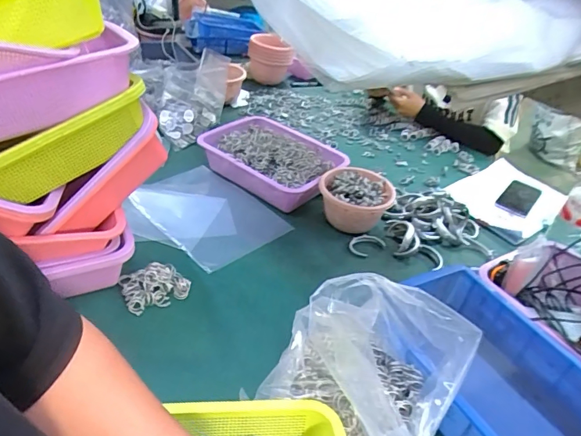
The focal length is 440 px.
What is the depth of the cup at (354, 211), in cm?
90.0
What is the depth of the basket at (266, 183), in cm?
101.9
